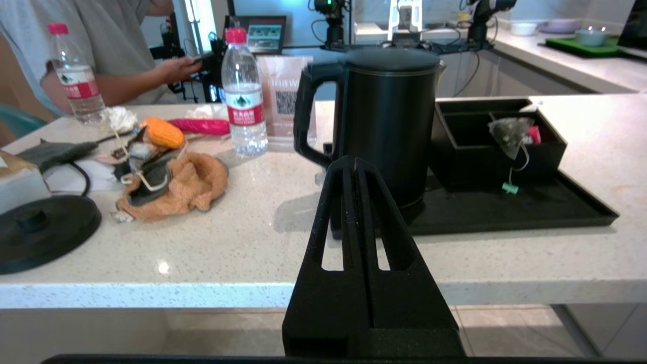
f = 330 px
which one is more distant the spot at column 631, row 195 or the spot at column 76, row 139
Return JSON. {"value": "spot at column 76, row 139"}
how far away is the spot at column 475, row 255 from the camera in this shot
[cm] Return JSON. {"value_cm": 37.5}
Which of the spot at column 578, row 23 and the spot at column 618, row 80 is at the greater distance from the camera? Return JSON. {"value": "spot at column 578, row 23"}
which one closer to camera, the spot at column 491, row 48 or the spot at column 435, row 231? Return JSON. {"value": "spot at column 435, row 231"}
